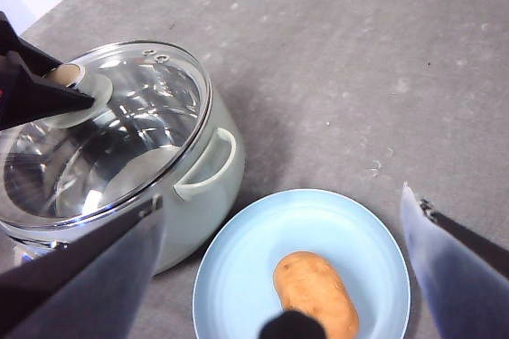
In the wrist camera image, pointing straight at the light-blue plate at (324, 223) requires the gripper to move down.
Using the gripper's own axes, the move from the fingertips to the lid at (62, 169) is 10.1 inches left, 5.6 inches down and 12.2 inches forward.
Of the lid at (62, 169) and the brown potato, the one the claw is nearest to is the brown potato.
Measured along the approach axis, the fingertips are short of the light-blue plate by 9.6 inches.
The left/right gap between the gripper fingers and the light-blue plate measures 1.6 inches right.
